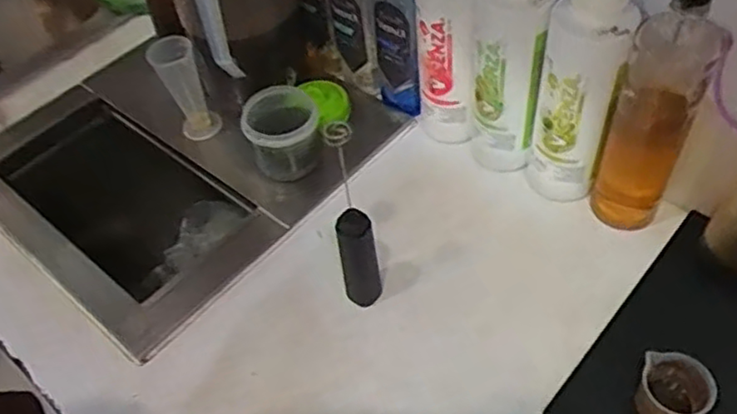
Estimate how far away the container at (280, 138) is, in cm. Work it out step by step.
Edge pixels: (280, 85), (280, 181)
Real span ≈ 11.7 cm
Apparent span = 181 − 85 = 96 px
Focal length ≈ 660 px
Distance = focal length × real span ÷ apparent span = 660 × 11.7 ÷ 96 = 80.4 cm
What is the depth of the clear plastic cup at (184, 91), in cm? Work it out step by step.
Edge pixels: (162, 38), (212, 137)
Real span ≈ 13.9 cm
Apparent span = √((212 − 162)² + (137 − 38)²) = 111 px
Distance = focal length × real span ÷ apparent span = 660 × 13.9 ÷ 111 = 82.6 cm
